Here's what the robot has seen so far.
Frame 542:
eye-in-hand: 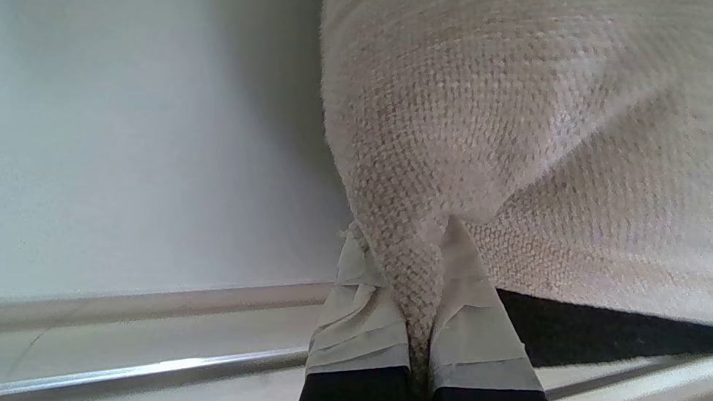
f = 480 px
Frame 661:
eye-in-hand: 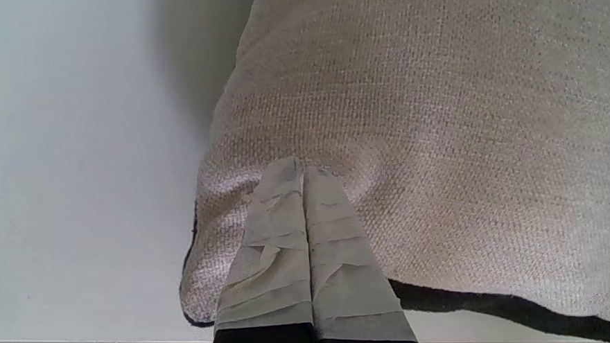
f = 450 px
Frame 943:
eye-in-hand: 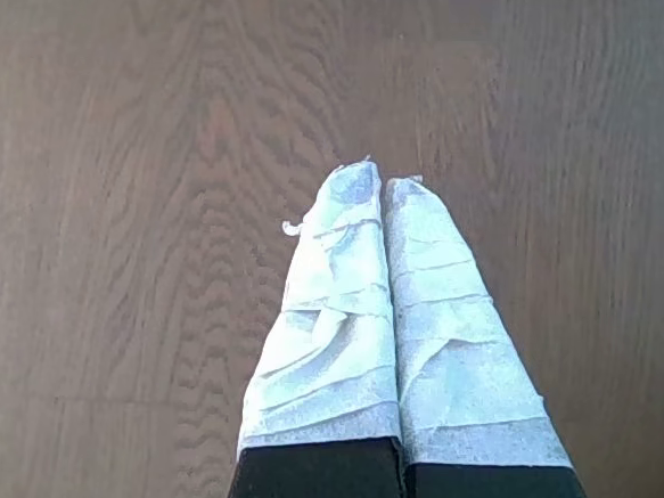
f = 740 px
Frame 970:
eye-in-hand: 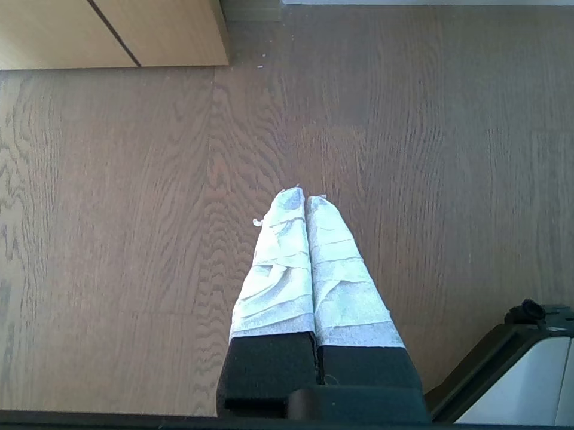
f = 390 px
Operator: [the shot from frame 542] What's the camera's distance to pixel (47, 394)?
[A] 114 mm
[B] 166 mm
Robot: [B]
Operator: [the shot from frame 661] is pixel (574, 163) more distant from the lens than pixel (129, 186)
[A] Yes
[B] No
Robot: [B]
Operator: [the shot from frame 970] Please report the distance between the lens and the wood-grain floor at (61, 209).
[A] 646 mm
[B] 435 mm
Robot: [A]
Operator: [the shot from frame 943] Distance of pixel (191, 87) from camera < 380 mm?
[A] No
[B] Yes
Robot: [A]
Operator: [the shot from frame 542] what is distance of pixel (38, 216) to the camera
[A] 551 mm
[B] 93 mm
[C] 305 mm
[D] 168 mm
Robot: [D]
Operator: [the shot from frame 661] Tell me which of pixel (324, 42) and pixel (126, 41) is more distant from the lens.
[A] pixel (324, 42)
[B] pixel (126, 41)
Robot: [B]
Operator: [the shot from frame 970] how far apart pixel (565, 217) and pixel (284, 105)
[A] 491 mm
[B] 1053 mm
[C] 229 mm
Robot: [A]
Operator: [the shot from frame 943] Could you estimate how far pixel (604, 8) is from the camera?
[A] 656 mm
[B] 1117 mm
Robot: [A]
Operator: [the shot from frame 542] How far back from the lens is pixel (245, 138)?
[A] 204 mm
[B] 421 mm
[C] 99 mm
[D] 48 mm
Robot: [A]
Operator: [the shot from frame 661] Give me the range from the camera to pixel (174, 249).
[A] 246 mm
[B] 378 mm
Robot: [A]
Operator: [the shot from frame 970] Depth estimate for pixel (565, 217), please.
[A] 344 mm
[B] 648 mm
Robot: [B]
